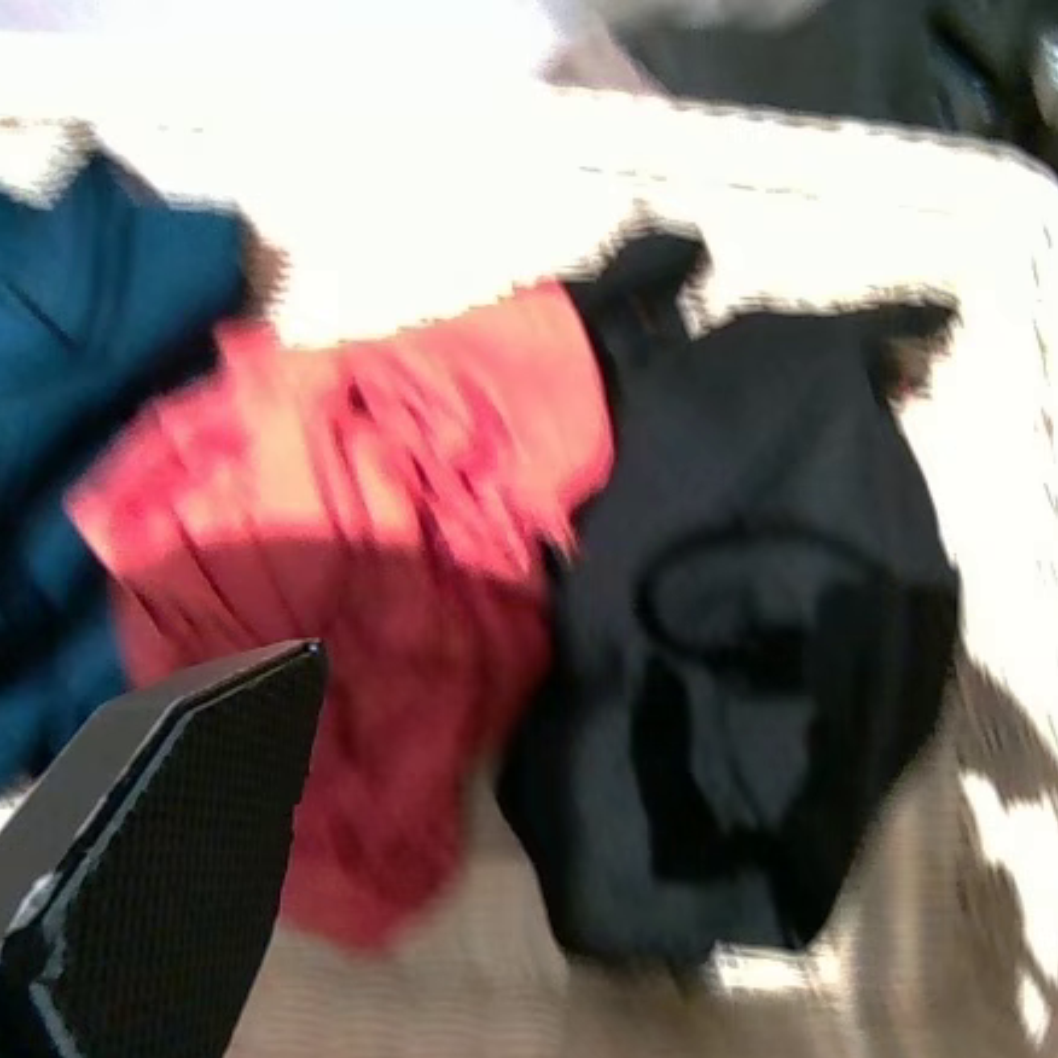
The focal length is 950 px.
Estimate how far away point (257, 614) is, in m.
0.268
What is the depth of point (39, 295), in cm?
29.4
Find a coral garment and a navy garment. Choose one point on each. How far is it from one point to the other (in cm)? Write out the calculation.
Coral garment: at (365, 496), depth ≈ 27.3 cm
Navy garment: at (757, 605), depth ≈ 28.7 cm
Difference across the image ≈ 11.9 cm
Depth difference = 28.7 - 27.3 = 1.4 cm
Distance = √(difference across the image² + depth difference²) = √(11.9² + 1.4²) = 12.0 cm
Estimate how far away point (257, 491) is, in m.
0.268
